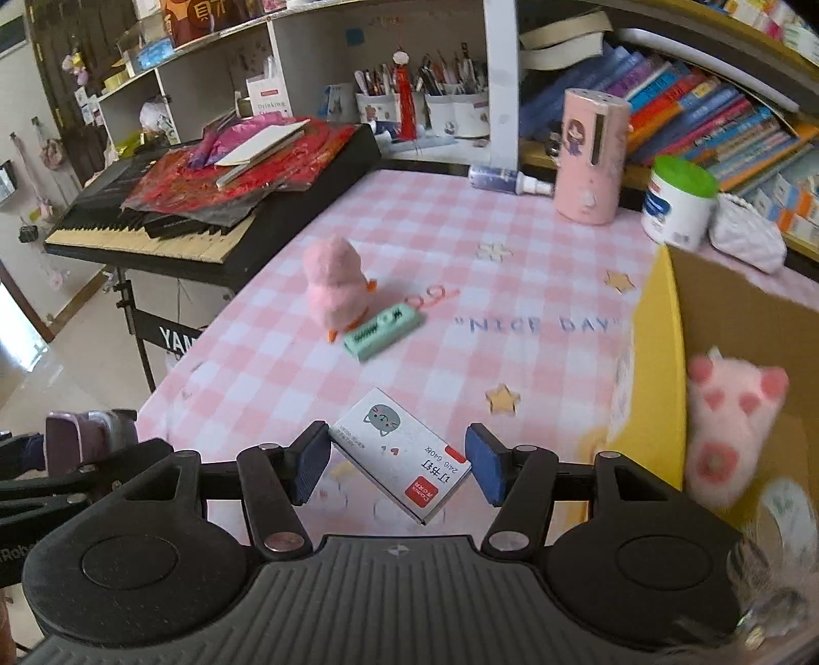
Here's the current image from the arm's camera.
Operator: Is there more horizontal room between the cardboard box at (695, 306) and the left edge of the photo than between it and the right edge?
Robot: Yes.
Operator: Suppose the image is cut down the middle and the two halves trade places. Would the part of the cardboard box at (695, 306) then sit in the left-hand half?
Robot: Yes.
